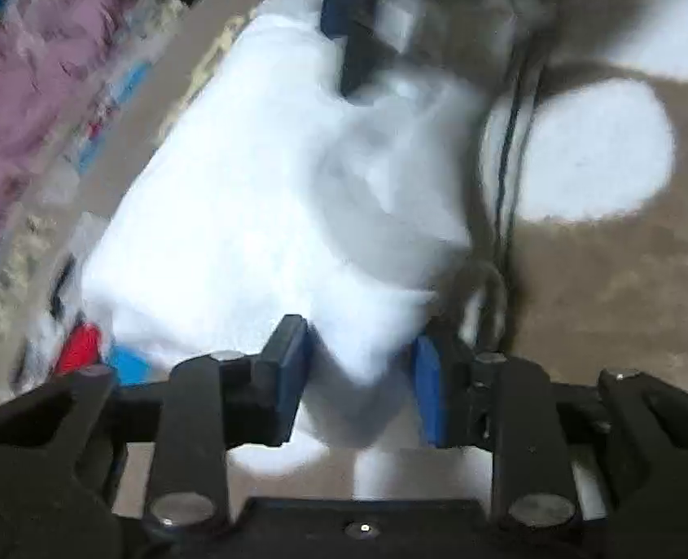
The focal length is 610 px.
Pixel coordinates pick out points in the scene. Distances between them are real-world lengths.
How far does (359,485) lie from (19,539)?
0.124 metres

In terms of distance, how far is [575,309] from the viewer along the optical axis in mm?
151

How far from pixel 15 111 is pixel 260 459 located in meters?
1.499

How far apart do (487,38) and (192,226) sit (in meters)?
0.105

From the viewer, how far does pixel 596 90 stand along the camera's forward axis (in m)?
0.175

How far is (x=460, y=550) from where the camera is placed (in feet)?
0.197

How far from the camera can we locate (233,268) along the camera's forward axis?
0.161 metres

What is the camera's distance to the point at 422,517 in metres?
0.065

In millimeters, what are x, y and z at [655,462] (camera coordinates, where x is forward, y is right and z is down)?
(67, 39, 24)

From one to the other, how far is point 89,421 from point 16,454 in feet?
0.041

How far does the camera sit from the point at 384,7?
0.493 ft

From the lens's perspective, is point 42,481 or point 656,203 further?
point 656,203

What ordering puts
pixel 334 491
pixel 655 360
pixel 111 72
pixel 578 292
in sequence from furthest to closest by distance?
pixel 111 72, pixel 334 491, pixel 578 292, pixel 655 360

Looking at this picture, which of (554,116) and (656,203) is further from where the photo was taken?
(554,116)

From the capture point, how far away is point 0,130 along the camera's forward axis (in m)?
1.348

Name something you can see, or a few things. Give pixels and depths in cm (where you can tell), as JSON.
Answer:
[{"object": "purple blanket", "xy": [19, 90], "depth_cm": 139.0}, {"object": "white garment", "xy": [278, 187]}, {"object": "tan carpet", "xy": [645, 284], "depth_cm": 13.9}]

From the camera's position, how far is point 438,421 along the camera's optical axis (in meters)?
0.106

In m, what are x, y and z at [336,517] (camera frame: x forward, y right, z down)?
(0.066, -0.001, 0.027)
